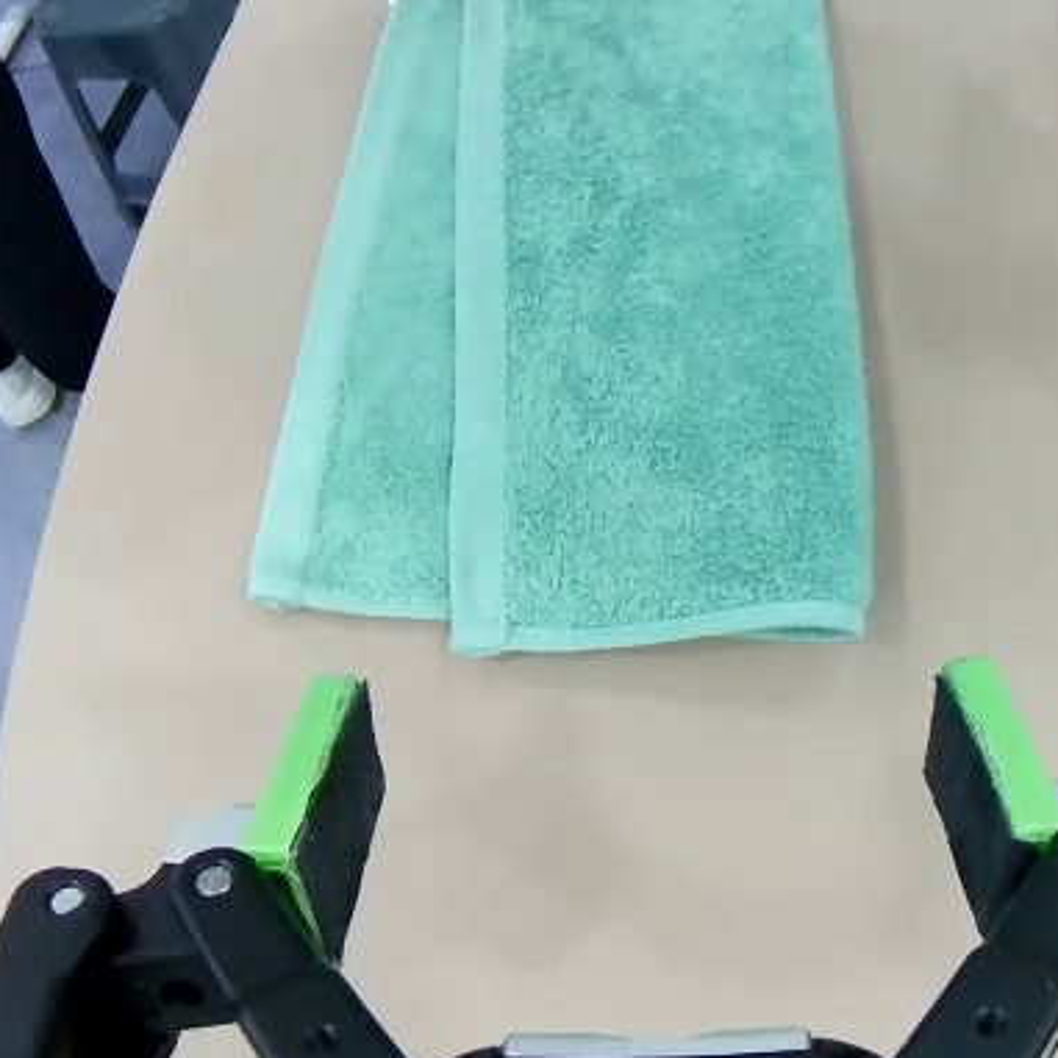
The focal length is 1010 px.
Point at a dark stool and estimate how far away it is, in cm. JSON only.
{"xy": [140, 9], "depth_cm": 106.1}
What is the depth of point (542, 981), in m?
0.263
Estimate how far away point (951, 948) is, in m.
0.263
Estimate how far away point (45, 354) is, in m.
1.119
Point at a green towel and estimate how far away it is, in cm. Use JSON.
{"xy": [578, 412], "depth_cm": 33.4}
